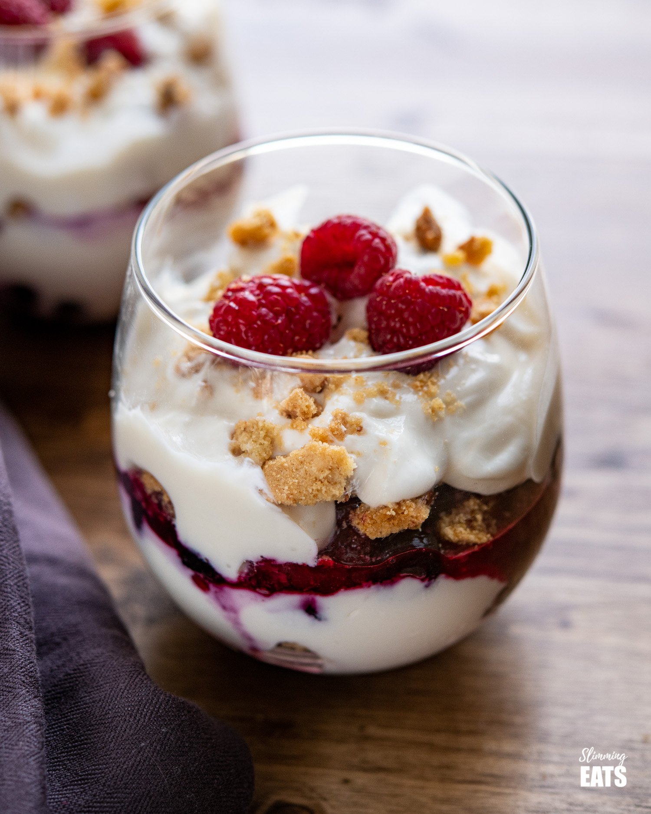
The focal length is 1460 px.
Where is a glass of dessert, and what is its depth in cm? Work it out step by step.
Location: (336, 398)
Opposite edges: (328, 133), (348, 670)
Size in the image = √((348 - 328)² + (670 - 133)²) = 537 px
True size ≈ 10.7 cm
Depth = focal length · true size / size in the image = 1460 · 10.7 / 537 = 29.1 cm
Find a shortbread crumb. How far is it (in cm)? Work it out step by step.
Location: (309, 475)
Opposite edges: (267, 483), (354, 465)
Size in the image = √((354 - 267)² + (483 - 465)²) = 89 px
True size ≈ 1.6 cm
Depth = focal length · true size / size in the image = 1460 · 1.6 / 89 = 26.2 cm
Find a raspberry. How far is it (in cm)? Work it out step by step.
Location: (273, 315)
Opposite edges: (212, 313), (330, 317)
Size in the image = √((330 - 212)² + (317 - 313)²) = 118 px
True size ≈ 2.3 cm
Depth = focal length · true size / size in the image = 1460 · 2.3 / 118 = 28.5 cm
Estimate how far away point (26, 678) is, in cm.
27.8
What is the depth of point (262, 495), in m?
0.274
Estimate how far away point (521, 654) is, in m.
0.328
